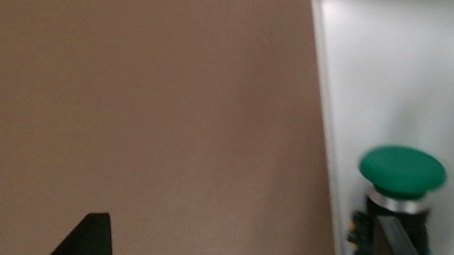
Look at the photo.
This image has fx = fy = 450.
left or right from the fingertips to the green cap at (403,173): Right
the green cap at (403,173) vertical displacement from fingertip boresight, wrist camera: 7 mm up
